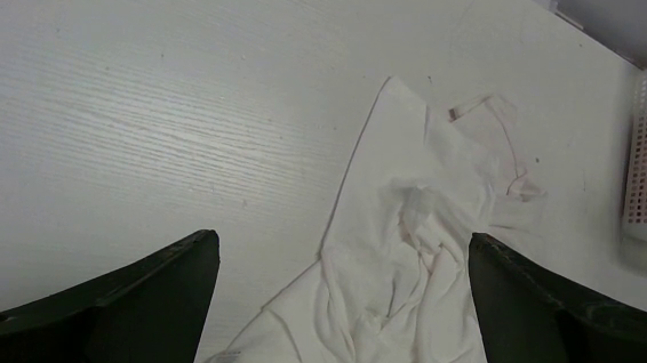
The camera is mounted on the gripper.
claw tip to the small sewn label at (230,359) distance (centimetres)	29.5
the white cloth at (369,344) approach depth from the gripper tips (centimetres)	8.0
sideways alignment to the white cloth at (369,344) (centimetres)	right: 1.7
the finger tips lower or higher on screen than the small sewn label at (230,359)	higher
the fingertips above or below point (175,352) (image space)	above
